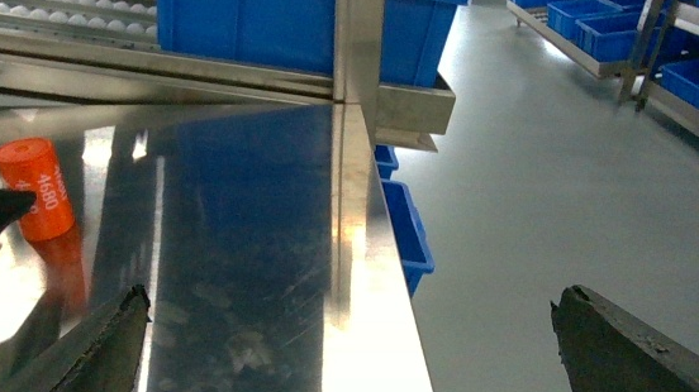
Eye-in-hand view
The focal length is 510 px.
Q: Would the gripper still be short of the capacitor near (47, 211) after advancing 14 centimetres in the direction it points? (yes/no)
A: Yes.
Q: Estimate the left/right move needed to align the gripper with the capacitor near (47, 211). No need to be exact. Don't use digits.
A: Left by twenty-four centimetres.
